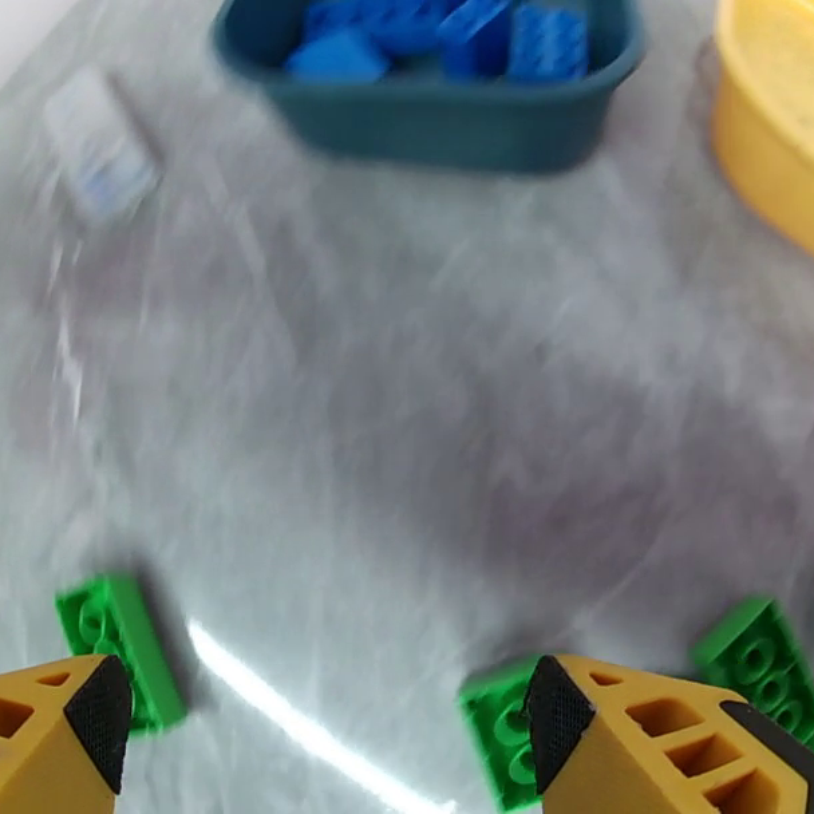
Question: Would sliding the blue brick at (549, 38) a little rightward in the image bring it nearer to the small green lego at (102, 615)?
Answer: No.

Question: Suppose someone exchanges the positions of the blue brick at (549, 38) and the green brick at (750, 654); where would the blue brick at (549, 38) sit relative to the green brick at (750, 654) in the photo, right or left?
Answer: Right.

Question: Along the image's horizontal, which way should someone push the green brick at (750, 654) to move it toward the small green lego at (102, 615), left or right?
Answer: Left.

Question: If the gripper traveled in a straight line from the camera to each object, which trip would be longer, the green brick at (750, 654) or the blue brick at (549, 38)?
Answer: The blue brick.

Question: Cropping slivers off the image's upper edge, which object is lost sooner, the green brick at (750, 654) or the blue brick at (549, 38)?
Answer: The blue brick.

